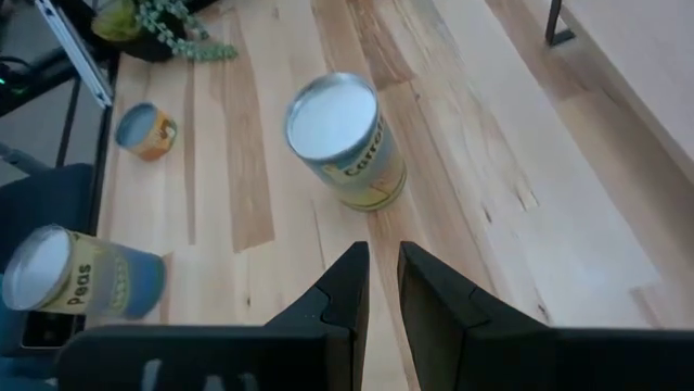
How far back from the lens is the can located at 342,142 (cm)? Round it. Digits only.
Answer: 22
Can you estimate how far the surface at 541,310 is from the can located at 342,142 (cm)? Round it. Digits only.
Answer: 17
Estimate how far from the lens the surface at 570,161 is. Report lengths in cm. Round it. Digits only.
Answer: 26
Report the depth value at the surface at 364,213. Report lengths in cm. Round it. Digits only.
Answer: 30
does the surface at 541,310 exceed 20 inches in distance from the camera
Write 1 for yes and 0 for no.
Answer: 0
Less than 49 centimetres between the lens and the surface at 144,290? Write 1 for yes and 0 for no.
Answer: 1
